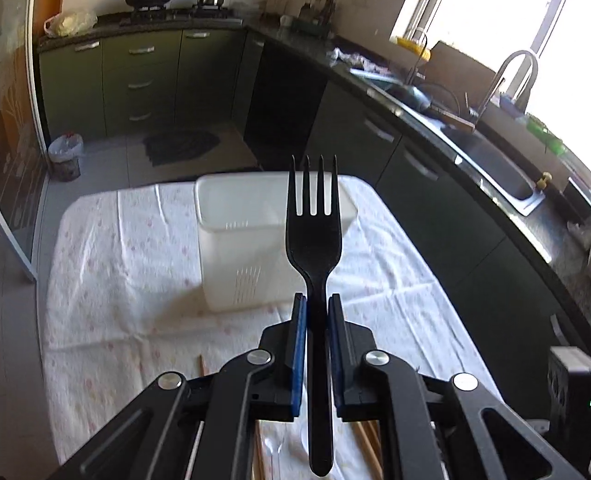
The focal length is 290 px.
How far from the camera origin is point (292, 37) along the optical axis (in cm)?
124.2

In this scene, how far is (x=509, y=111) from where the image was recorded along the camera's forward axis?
2.688ft

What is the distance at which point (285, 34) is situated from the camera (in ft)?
4.147

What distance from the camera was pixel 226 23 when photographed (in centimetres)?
126.4

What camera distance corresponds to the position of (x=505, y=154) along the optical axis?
0.859 m

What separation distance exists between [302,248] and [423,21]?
170.4cm

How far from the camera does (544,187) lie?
28.16 inches

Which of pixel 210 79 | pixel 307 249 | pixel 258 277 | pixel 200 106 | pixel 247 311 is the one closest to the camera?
pixel 307 249

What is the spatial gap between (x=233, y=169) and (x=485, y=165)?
134.7 centimetres

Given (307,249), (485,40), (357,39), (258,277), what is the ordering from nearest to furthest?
(307,249)
(258,277)
(485,40)
(357,39)

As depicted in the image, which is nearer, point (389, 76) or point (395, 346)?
point (395, 346)

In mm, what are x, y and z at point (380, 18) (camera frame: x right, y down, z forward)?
(455, -1249, 1190)

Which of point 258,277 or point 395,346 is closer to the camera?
point 258,277

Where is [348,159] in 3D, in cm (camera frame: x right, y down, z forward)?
(18.5, -28.2, 96.1)

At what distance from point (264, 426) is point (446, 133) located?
93.5 cm

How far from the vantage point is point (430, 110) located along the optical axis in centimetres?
83.8

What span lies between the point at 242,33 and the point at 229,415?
184.6 cm

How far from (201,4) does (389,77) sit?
4.260 ft

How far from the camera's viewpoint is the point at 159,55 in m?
1.231

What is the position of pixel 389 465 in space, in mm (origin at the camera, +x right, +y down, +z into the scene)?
(18, 47, 42)

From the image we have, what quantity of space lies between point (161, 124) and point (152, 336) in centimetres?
174.0

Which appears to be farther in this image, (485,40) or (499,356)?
(485,40)

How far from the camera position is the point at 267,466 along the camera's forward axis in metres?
0.222
